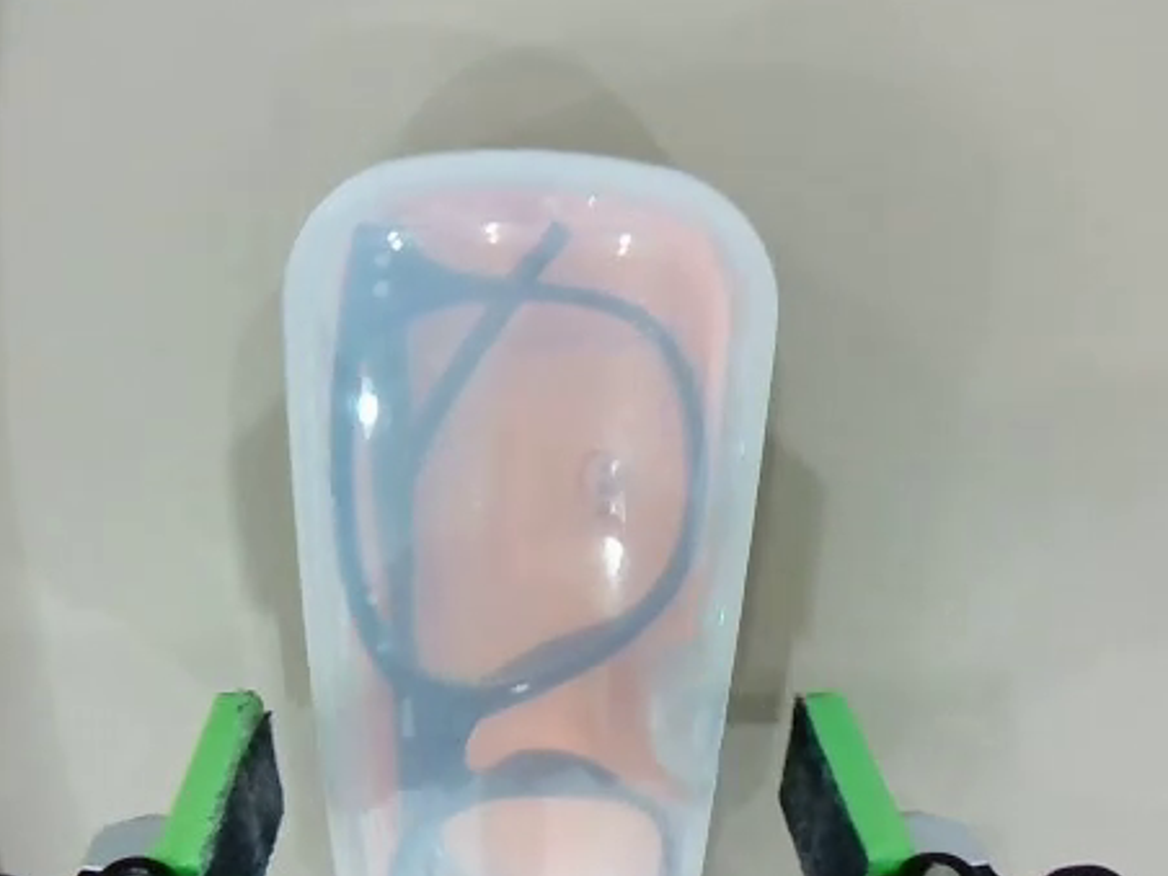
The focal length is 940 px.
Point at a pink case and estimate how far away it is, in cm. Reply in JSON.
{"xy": [523, 484], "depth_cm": 13.2}
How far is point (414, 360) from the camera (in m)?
0.13
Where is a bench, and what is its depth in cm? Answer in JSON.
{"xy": [1014, 228], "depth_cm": 12.8}
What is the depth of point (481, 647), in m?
0.14
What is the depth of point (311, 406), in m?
0.13
